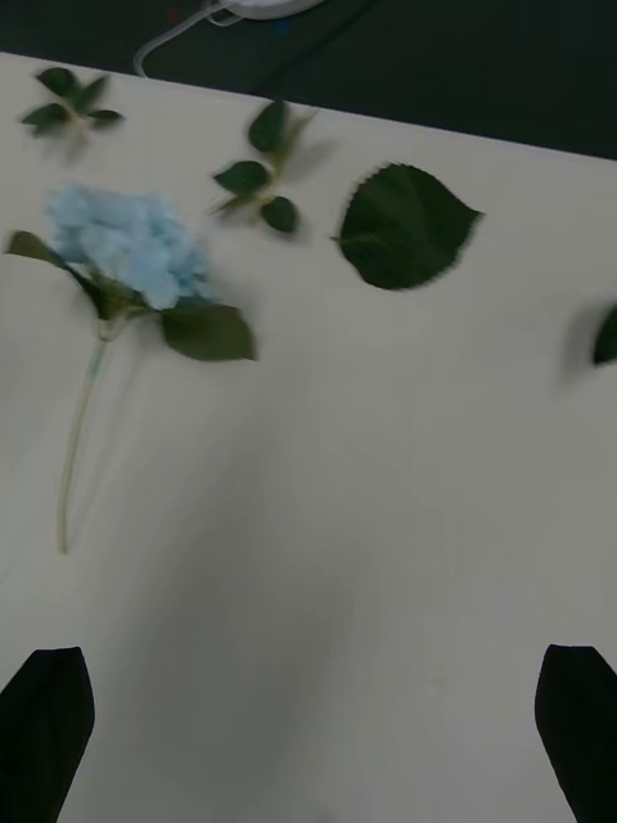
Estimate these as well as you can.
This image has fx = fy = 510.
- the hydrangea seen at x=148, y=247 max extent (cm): 13
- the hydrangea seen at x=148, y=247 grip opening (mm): 71
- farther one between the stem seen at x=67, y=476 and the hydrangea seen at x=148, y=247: stem
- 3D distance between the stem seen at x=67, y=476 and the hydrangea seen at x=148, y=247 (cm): 20
